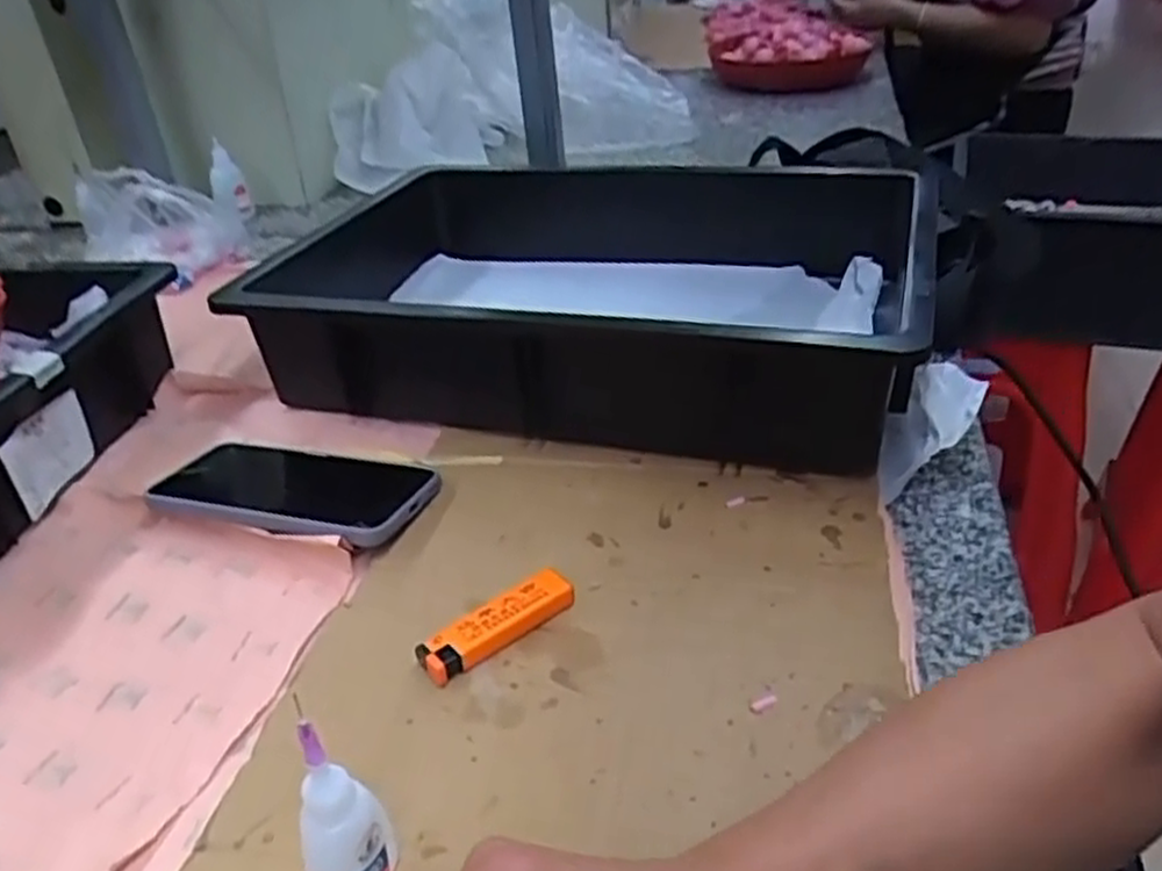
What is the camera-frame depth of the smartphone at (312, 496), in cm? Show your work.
Edges: (161, 479), (419, 512)
Actual size across the view ≈ 15.6 cm
Size in the image = sqrt((419 - 161)^2 + (512 - 479)^2) = 260 px
Focal length ≈ 880 px
Depth = focal length * actual size / size in the image = 880 * 15.6 / 260 = 52.8 cm
